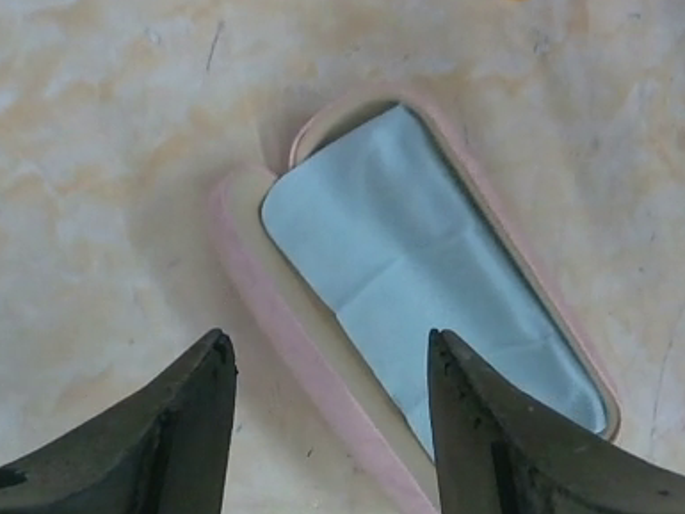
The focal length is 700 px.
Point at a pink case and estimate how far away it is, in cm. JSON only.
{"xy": [301, 328], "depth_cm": 24.6}
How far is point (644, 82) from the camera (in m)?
0.324
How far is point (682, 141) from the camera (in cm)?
33.0
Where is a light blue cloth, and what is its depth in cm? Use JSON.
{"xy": [372, 217], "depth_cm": 24.9}
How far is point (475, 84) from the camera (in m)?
0.291
